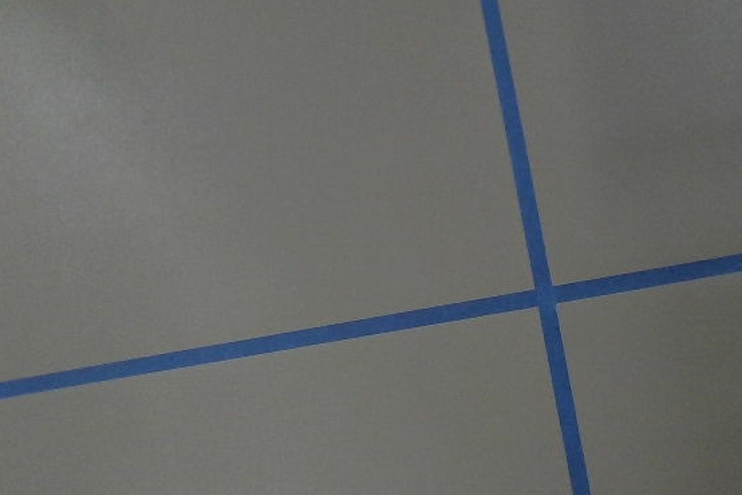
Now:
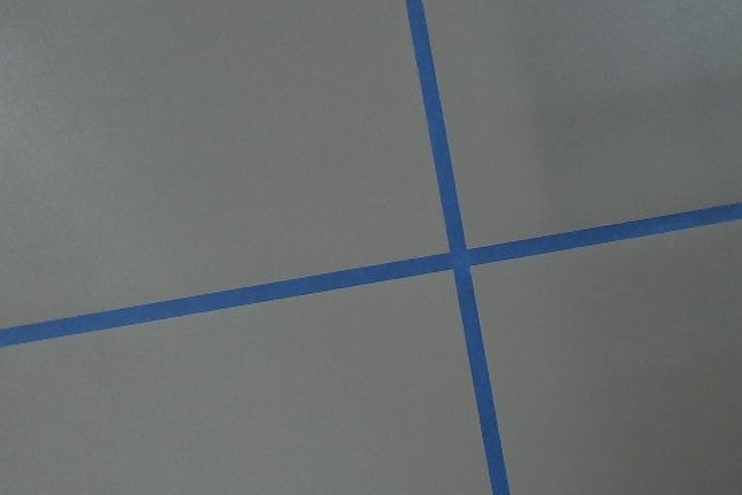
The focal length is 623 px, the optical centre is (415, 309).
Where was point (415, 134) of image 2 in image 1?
[500, 170]
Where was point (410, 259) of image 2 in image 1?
[494, 296]
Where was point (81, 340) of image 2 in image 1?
[179, 374]
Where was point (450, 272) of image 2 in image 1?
[535, 310]
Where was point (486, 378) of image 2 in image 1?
[573, 418]
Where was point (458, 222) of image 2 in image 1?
[544, 258]
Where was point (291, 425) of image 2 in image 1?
[376, 461]
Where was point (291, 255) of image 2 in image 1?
[376, 293]
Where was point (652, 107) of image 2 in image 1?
out of view
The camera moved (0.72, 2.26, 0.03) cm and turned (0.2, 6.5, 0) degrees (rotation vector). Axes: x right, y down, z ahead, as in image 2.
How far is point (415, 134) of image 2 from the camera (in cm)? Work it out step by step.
In image 1: (500, 170)
Lens distortion: small
With the camera's turn undone = (500, 170) rotated by (-0.2, -6.5, 0) degrees = (429, 174)
Shift in y = 174 − 134 = 40 px
Pixels from centre = 174 − 309 = -135 px
Depth = (focal length × move down − pixels from centre × move ahead) ÷ shift = (623 × 2.26 − (-135) × 0.03) ÷ 40 = (1407.98 − (-4.05)) ÷ 40 = 1412.03 ÷ 40 = 35.3 cm
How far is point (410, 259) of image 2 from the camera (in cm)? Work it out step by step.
In image 1: (494, 296)
Lens distortion: small
With the camera's turn undone = (494, 296) rotated by (-0.2, -6.5, 0) degrees = (423, 298)
Shift in y = 298 − 259 = 39 px
Pixels from centre = 298 − 309 = -11 px
Depth = (focal length × move down − pixels from centre × move ahead) ÷ shift = (623 × 2.26 − (-11) × 0.03) ÷ 39 = (1407.98 − (-0.33)) ÷ 39 = 1408.31 ÷ 39 = 36.1 cm
